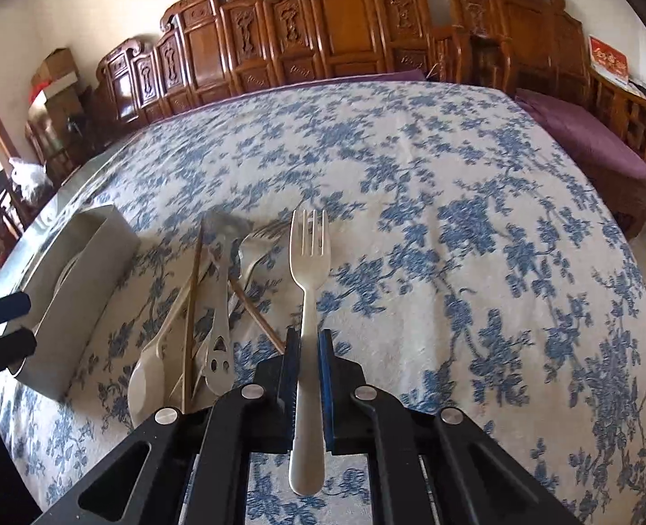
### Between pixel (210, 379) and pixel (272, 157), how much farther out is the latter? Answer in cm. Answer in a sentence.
Relative to the camera, pixel (272, 157) is deeper than pixel (210, 379) by 17.2 centimetres.

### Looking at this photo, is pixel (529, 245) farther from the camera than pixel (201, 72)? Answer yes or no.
No.

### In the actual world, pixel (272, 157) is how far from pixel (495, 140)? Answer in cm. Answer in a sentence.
Measured point to point, pixel (272, 157) and pixel (495, 140) are 28.6 centimetres apart.

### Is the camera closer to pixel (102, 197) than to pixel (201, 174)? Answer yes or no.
No.

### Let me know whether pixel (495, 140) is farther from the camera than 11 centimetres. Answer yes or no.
Yes.

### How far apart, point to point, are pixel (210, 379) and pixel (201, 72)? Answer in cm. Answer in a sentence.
The estimated distance from pixel (201, 72) to pixel (210, 379) is 151.7 centimetres.

